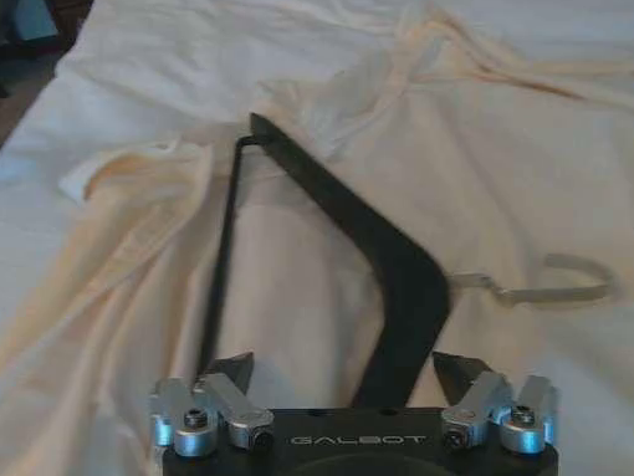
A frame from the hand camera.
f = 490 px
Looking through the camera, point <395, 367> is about 9.2 inches away.
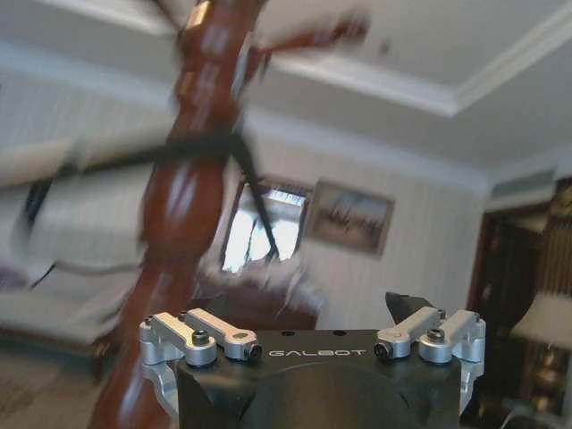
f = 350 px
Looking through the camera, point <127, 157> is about 8.5 inches away.
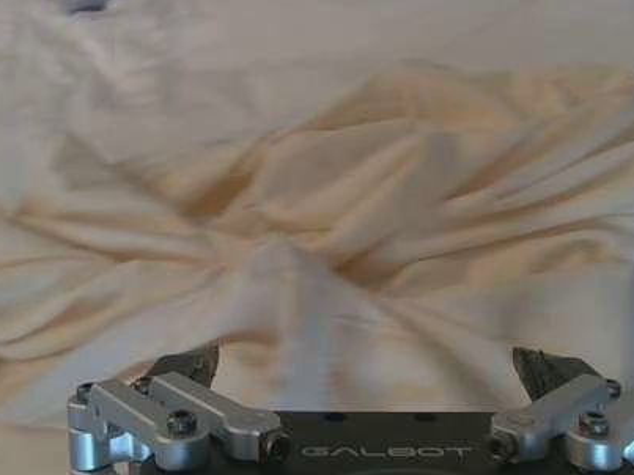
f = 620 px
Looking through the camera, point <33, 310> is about 12.9 inches away.
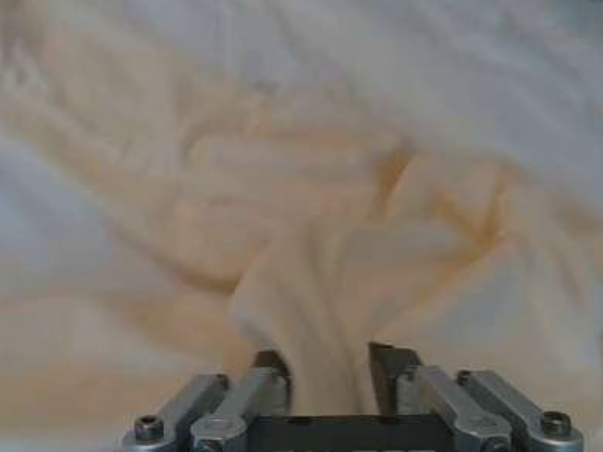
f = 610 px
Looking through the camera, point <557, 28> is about 41.7 inches away.
